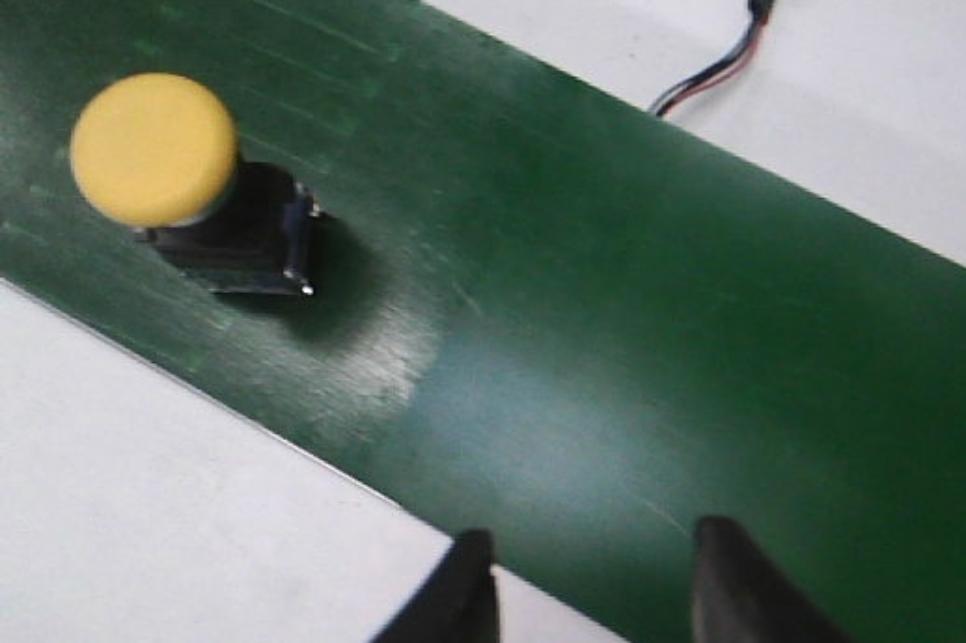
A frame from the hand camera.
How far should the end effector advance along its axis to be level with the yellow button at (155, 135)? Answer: 11.8 cm in the pointing direction.
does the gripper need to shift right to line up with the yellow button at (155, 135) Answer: No.
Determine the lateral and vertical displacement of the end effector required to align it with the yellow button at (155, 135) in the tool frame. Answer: It's 10.4 cm left and 4.1 cm up in the gripper's frame.
